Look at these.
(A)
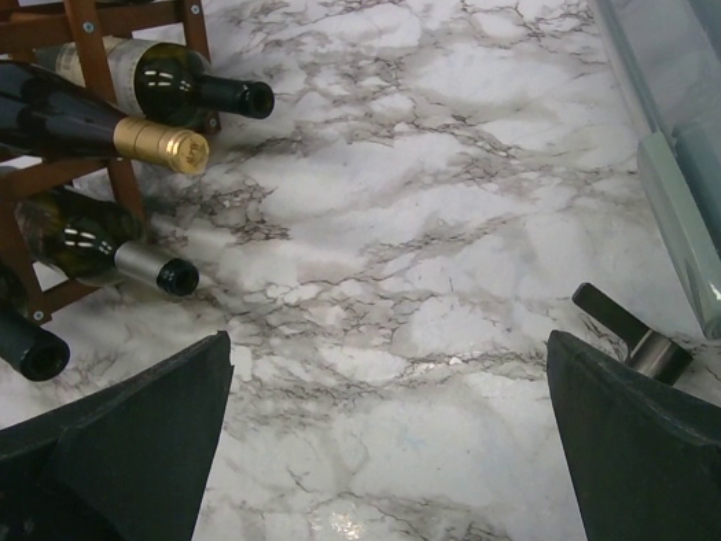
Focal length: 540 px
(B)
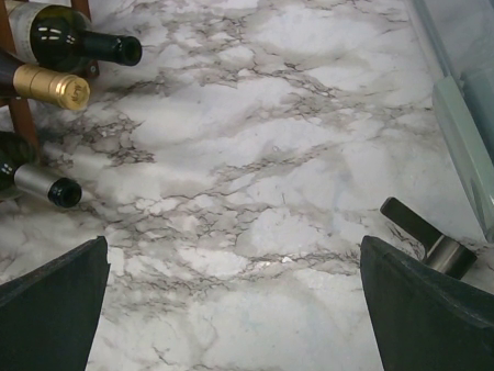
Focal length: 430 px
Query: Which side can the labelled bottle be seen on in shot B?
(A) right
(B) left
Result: B
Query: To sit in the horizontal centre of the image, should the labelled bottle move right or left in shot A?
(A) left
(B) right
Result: B
